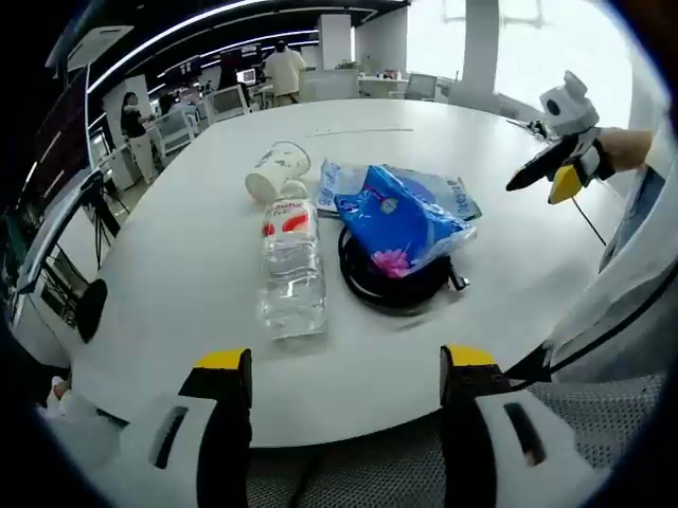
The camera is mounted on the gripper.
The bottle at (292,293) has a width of 4.6 cm.
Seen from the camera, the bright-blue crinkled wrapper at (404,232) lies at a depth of 19.9 cm.
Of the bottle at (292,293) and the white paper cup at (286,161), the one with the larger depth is the white paper cup.
